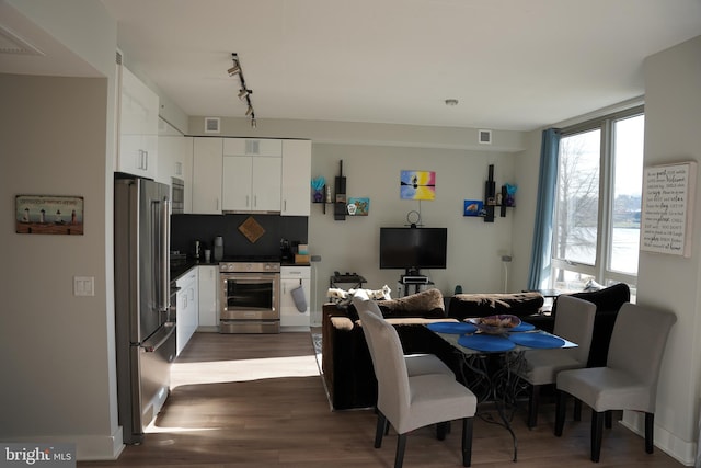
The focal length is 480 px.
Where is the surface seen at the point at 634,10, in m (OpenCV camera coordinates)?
(1.68, -1.32, 2.82)

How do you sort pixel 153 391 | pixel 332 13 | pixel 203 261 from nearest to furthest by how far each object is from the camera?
1. pixel 332 13
2. pixel 153 391
3. pixel 203 261

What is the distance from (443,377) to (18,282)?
9.15ft

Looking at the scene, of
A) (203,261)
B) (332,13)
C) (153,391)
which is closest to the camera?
(332,13)

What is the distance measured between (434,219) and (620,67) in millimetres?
3620

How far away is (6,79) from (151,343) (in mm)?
1916

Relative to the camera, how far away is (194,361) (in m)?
5.12

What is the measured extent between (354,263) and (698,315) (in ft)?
14.7

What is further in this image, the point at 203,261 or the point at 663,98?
the point at 203,261

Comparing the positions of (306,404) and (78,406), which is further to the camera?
(306,404)

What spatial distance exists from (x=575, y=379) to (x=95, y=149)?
354cm

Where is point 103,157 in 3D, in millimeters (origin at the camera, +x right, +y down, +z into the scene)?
(-1527, -474, 2943)

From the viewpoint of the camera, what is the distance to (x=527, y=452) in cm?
330

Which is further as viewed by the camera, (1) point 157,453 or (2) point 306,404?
(2) point 306,404

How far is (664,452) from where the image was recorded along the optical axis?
3.34 metres

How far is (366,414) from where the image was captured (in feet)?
12.6

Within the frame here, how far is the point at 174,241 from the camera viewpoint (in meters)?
6.77

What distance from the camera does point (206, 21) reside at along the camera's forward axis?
3.12 m

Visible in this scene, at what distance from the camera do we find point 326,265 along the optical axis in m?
7.01

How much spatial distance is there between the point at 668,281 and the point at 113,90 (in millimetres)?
4001

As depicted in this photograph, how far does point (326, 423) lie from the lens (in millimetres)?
3689

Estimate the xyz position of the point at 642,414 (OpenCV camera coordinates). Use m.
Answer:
(2.20, 1.36, 3.59)

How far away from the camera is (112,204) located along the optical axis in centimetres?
307
